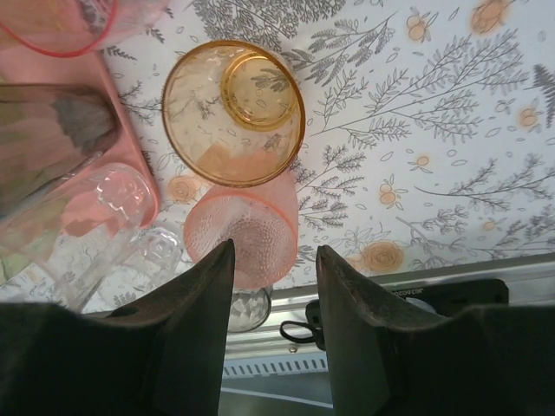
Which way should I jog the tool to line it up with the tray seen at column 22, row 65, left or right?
left
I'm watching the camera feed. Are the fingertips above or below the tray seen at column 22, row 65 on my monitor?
below
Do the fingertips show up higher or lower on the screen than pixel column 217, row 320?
higher
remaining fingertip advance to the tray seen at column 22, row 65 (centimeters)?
roughly 19.1 centimetres
